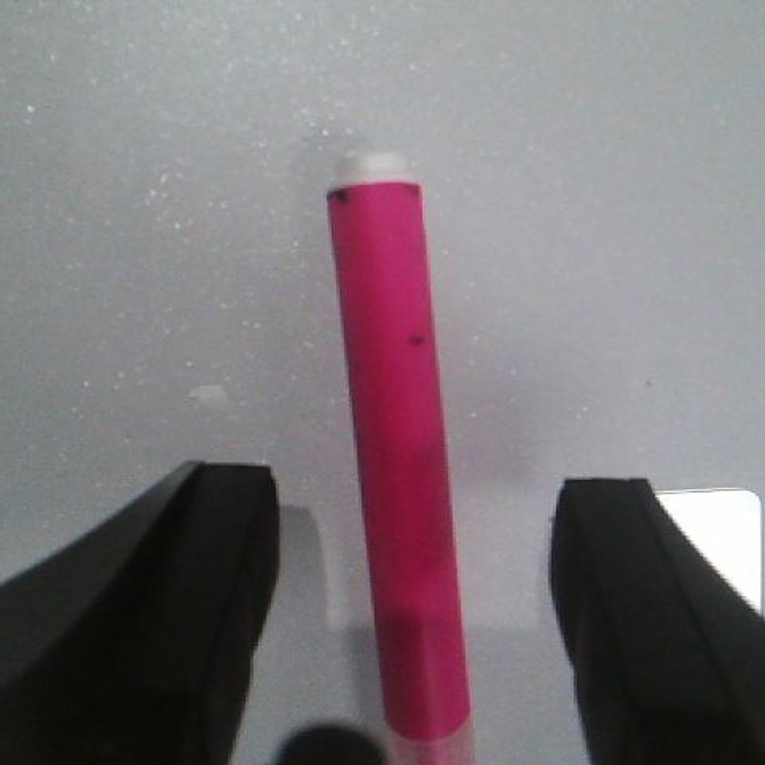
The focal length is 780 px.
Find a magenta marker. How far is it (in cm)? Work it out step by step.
Position in the image: (375, 207)
Edges: (358, 464), (445, 455)
Apparent size = sqrt((445 - 358)^2 + (464 - 455)^2) = 87 px
Physical size: about 1.5 cm
Depth = focal length * physical size / apparent size = 780 * 1.5 / 87 = 13.4 cm
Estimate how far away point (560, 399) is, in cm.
14.4
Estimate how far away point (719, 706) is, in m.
0.071
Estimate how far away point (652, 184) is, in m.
0.142
